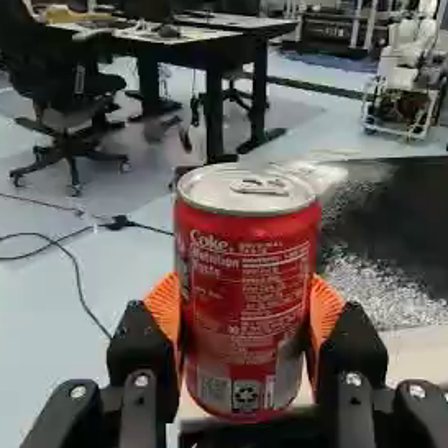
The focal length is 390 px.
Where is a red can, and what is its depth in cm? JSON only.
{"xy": [246, 289], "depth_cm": 14.2}
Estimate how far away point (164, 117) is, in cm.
329.7
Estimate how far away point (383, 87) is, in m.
2.956
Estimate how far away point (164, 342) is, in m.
0.140
